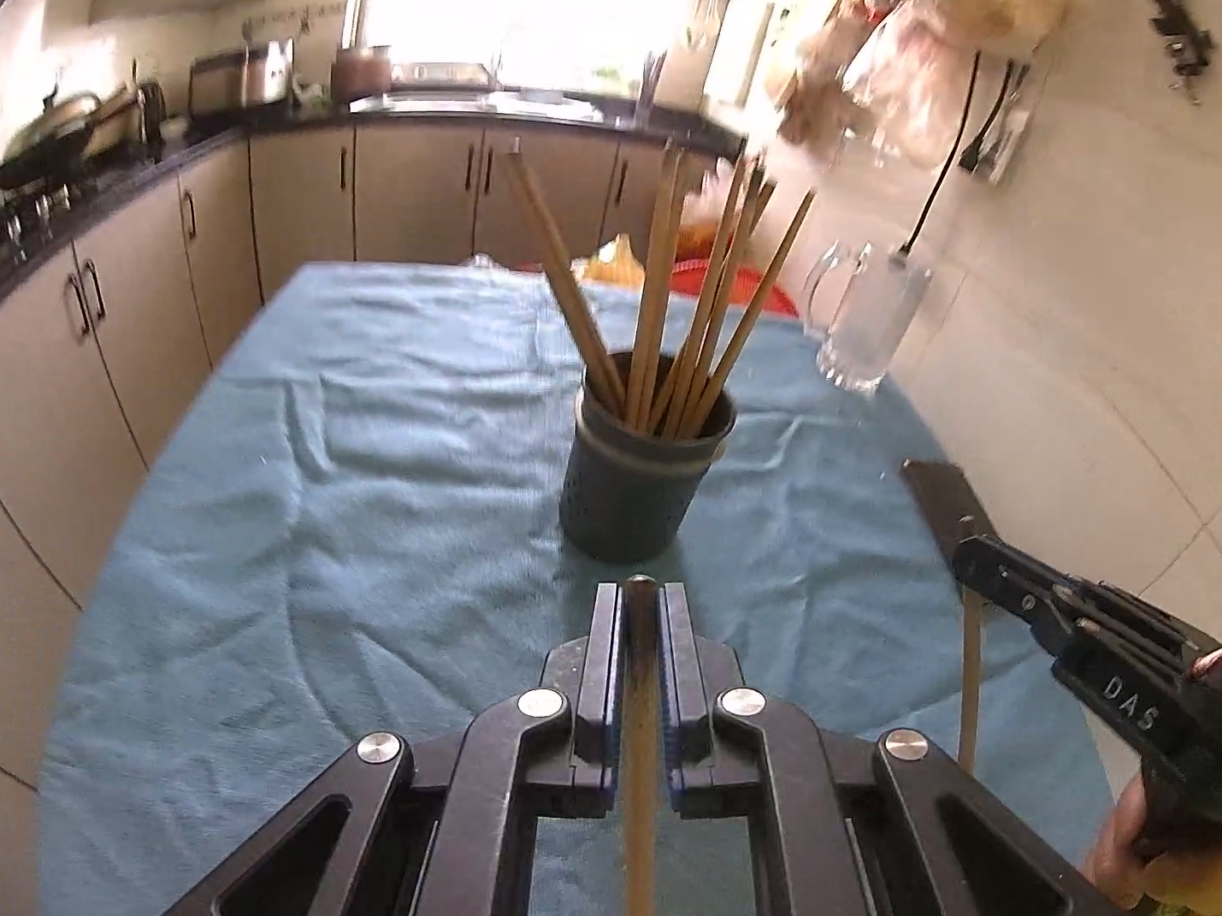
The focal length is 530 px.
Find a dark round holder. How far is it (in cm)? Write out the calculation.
Pixel: (628, 489)
Edges: (568, 462), (700, 481)
Apparent size = sqrt((700 - 568)^2 + (481 - 462)^2) = 133 px
True size ≈ 7.0 cm
Distance from the camera = focal length * true size / apparent size = 530 * 7.0 / 133 = 27.9 cm
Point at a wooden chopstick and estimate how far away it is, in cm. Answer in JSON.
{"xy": [567, 292], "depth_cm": 22.3}
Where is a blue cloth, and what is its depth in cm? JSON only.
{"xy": [339, 555], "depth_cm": 26.1}
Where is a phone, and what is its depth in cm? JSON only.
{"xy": [942, 493], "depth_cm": 43.0}
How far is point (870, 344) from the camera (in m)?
0.517
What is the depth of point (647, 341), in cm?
27.9
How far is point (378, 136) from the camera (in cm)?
108.4
